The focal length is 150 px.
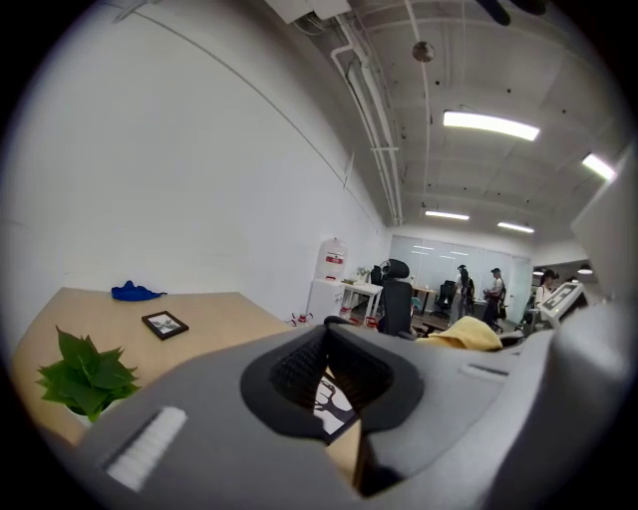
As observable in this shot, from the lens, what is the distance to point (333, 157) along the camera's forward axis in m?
1.619

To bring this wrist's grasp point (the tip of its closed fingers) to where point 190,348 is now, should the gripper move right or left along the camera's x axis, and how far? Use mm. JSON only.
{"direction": "left", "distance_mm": 396}

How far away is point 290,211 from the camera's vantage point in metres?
1.236

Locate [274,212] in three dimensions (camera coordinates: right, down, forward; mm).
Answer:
(-346, -326, 1096)

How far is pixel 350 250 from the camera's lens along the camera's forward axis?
8.159 ft

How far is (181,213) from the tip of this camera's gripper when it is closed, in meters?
0.882

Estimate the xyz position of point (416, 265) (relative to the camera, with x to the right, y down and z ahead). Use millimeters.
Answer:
(3061, 320, 4343)

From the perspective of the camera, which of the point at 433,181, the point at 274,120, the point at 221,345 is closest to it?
the point at 221,345

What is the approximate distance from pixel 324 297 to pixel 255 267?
2.694 feet

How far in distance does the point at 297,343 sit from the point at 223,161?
1.010 m

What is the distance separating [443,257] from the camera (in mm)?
3993

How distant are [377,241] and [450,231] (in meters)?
2.641

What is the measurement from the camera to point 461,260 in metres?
3.695

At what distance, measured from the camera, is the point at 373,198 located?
3.217 metres

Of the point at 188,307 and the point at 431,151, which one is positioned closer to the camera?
the point at 188,307

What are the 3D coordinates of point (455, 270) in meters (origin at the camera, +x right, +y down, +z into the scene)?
(4.155, 0.463, 3.734)

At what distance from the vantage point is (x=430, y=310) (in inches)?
153.77

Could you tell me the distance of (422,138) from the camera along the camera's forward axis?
2.275 m

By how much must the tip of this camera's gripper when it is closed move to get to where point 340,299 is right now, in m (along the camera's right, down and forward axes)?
(0.226, 0.459, 1.597)

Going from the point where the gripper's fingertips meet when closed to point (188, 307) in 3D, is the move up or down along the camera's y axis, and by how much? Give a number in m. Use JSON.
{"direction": "down", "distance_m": 0.183}

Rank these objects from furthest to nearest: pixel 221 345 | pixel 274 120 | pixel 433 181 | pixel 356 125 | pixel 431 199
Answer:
pixel 431 199 → pixel 433 181 → pixel 356 125 → pixel 274 120 → pixel 221 345

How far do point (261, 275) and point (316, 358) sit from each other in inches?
43.03

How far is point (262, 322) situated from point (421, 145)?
13.274ft

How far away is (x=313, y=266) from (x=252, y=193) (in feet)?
3.236

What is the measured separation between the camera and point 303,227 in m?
1.412

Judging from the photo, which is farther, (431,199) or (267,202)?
(431,199)

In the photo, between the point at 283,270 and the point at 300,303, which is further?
the point at 300,303
